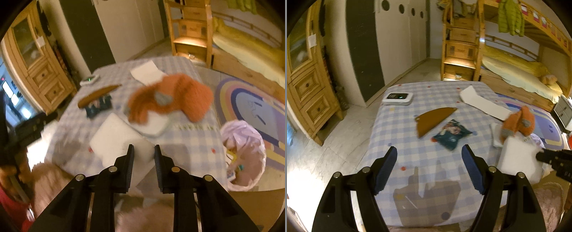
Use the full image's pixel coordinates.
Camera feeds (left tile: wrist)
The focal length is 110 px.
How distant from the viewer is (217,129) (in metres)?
0.190

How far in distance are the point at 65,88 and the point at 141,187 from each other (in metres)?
1.294

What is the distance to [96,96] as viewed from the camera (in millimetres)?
303

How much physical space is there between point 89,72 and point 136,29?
3.256 ft

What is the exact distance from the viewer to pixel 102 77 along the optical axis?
40.2cm

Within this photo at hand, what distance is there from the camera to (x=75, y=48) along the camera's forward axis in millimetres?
788

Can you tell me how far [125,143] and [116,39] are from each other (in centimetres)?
146.4

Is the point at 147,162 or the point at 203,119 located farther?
the point at 203,119

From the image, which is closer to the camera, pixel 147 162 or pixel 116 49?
pixel 147 162

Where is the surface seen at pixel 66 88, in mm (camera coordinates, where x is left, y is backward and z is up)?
(875, -984, 374)

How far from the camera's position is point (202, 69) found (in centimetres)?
103.2

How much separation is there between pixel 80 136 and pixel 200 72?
4.072 feet

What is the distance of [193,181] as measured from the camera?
64mm

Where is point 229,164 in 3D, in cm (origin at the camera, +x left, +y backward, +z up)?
(-38.7, -35.6, -19.3)

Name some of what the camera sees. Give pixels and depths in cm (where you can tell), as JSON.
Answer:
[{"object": "white foam block", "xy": [115, 137], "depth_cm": 14.4}, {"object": "pale pink bag", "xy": [245, 152]}, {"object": "checked table", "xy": [187, 142], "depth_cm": 17.8}]

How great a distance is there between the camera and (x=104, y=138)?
0.497ft

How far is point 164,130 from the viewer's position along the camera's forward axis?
20.2 cm

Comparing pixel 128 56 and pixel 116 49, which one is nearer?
pixel 116 49
